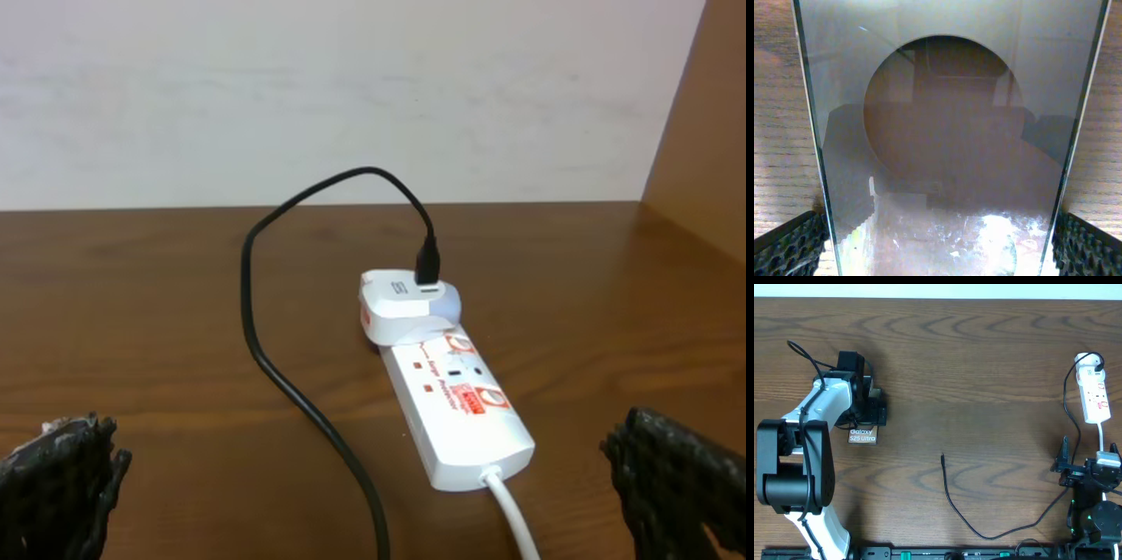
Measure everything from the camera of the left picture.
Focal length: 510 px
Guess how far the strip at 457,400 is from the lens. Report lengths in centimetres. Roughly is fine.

Depth: 31 centimetres.

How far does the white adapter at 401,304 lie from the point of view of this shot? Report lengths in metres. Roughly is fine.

Close to 0.35 metres.

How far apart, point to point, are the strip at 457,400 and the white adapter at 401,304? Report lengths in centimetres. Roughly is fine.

Somewhere around 7 centimetres.

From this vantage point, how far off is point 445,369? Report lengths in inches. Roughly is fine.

Maybe 13 inches.

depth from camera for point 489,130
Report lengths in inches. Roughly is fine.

Close to 25 inches.

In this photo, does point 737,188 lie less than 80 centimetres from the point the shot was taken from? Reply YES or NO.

YES

